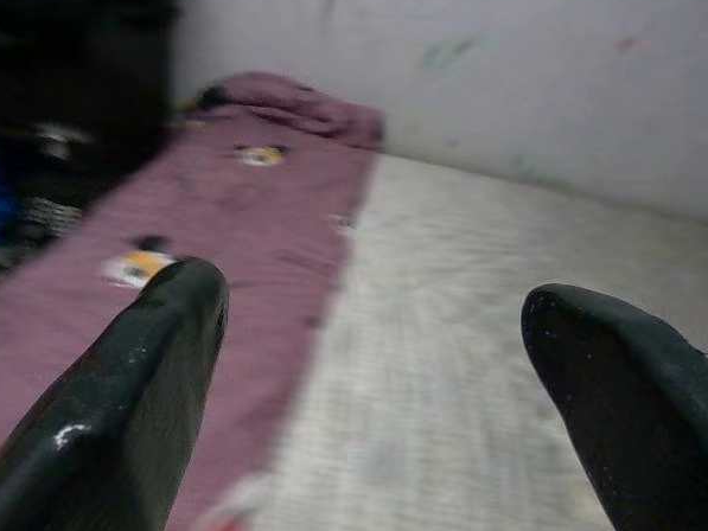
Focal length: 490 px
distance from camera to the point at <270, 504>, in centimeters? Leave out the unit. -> 44.8
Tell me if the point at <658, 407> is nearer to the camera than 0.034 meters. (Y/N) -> N
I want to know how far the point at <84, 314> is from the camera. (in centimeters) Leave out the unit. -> 59.1
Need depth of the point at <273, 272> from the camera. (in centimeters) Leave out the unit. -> 73.1
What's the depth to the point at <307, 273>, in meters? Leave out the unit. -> 0.745
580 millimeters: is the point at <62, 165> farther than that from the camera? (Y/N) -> Y
